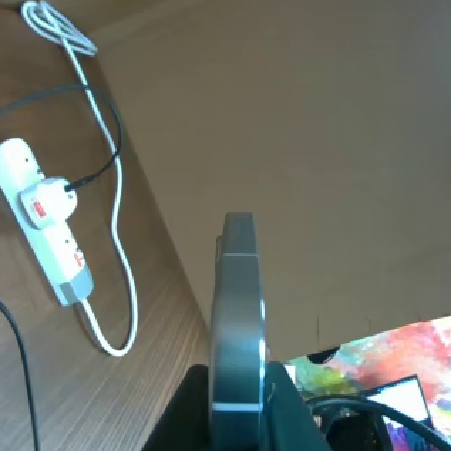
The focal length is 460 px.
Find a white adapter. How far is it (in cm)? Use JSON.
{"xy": [43, 204], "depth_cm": 49.6}
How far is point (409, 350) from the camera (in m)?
2.47
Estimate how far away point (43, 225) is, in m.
0.51
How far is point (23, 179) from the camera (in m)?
0.52
